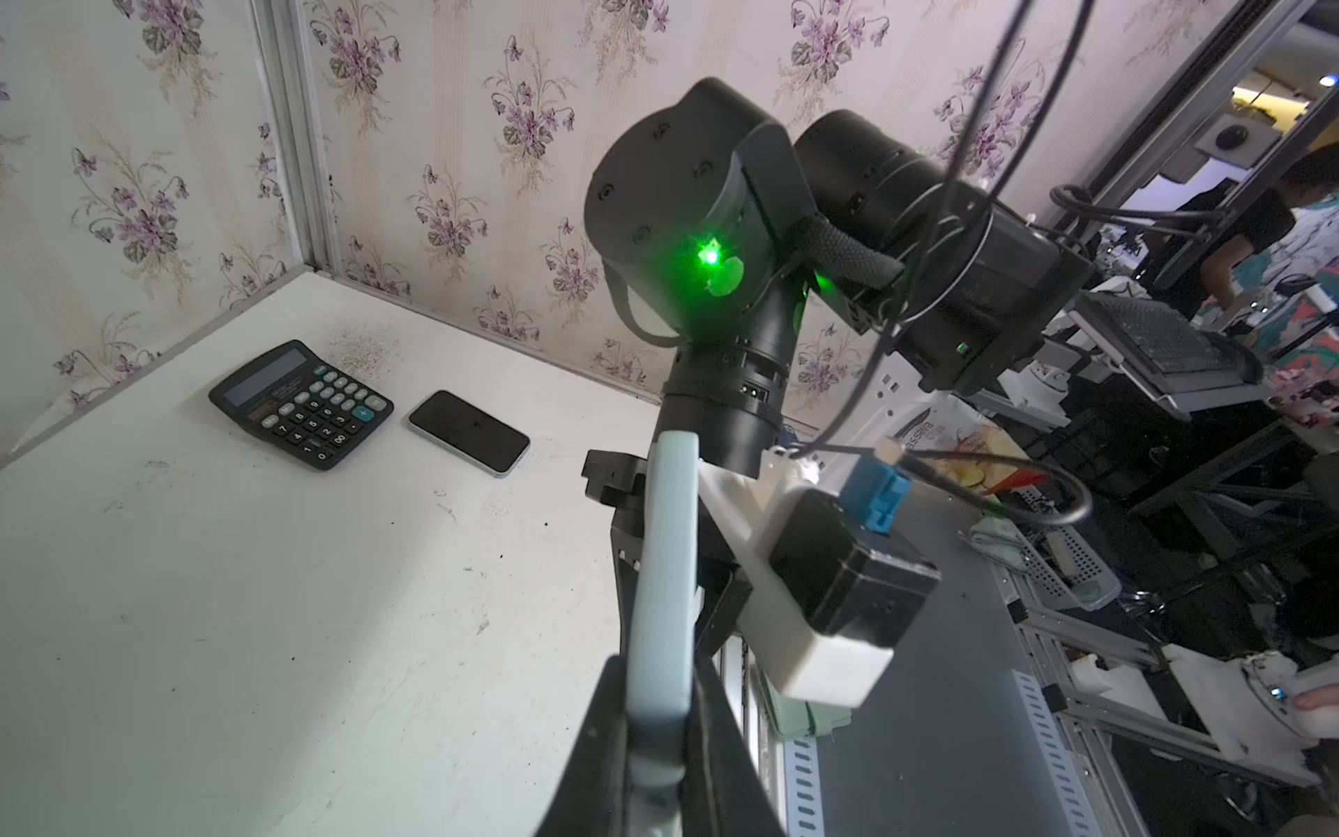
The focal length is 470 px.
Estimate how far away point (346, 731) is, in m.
0.400
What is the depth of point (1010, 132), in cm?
57.6
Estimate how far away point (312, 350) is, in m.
0.646
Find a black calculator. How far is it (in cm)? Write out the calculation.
Position in the image: (295, 402)
Edge pixels: (273, 443), (326, 362)
Size in pixels = √((326 - 273)² + (443 - 362)²) = 97 px
Actual size ≈ 11.4 cm
Depth = focal length · actual size / size in pixels = 470 · 11.4 / 97 = 55.2 cm
